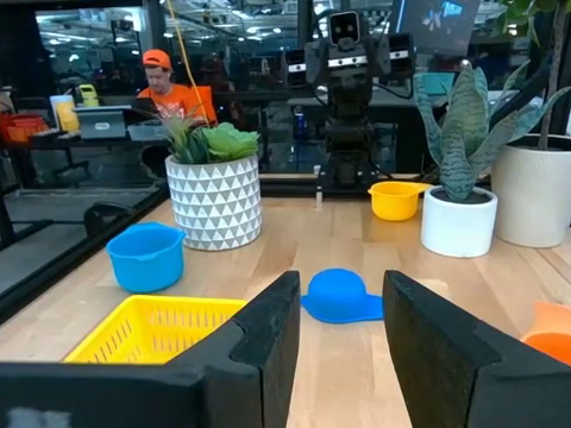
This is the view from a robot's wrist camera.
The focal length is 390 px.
Compared with the jaws, the light blue cup near (151, 271) is off to the left.
The approach-axis offset between the TCP and the light blue cup near (151, 271) is 11 inches.
